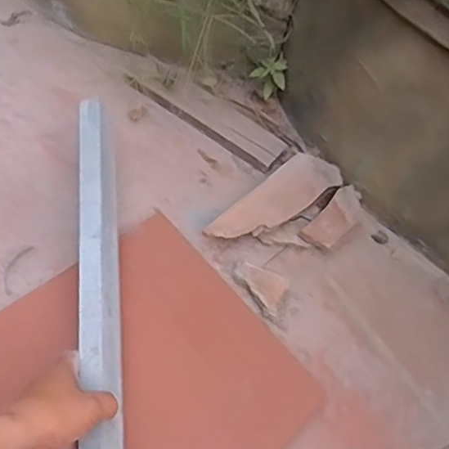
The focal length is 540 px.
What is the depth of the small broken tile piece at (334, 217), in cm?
72.1
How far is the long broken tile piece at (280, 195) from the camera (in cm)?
71.2
